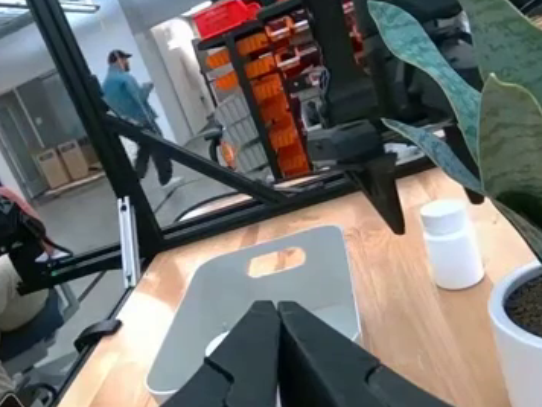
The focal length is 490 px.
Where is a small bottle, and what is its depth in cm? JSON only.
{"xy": [457, 272], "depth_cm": 41.1}
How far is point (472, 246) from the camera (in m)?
0.41
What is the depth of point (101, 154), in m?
0.78
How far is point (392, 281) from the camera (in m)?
0.48
